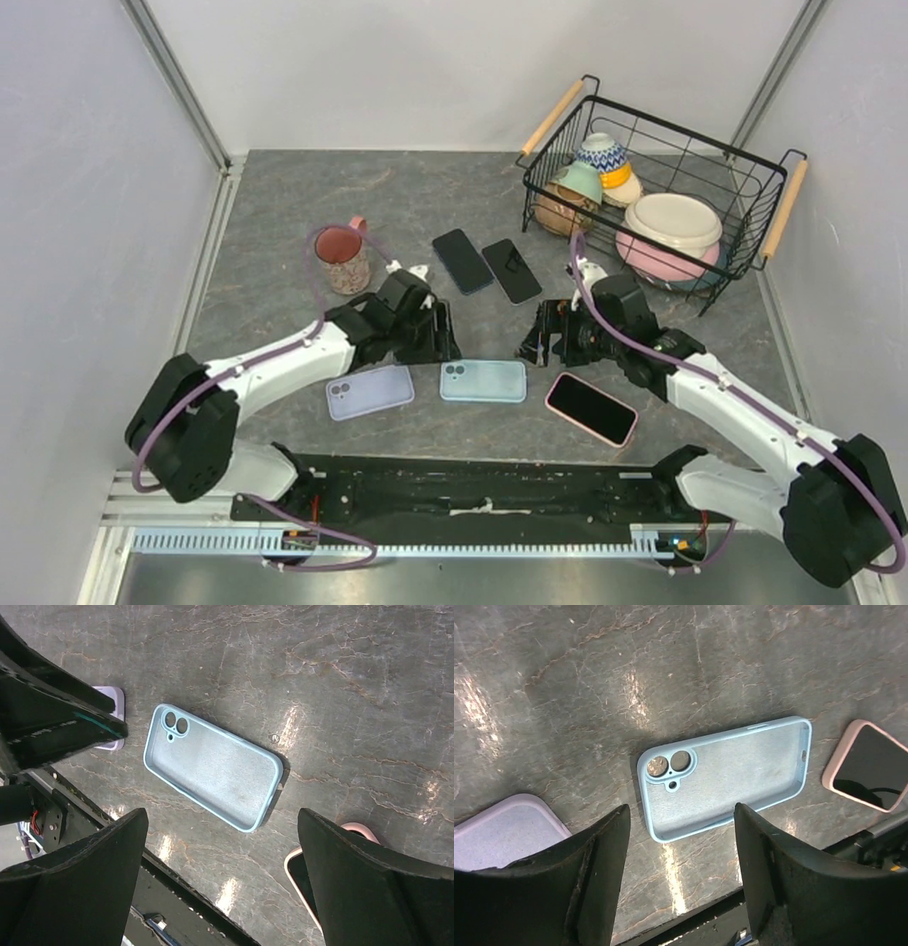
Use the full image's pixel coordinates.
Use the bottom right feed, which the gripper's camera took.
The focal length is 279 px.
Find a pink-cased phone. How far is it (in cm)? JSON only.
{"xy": [873, 767], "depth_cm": 29.7}
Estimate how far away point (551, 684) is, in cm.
15.3
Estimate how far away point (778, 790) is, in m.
0.257
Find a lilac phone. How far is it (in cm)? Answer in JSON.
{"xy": [504, 833], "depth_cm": 16.6}
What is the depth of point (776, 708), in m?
0.226
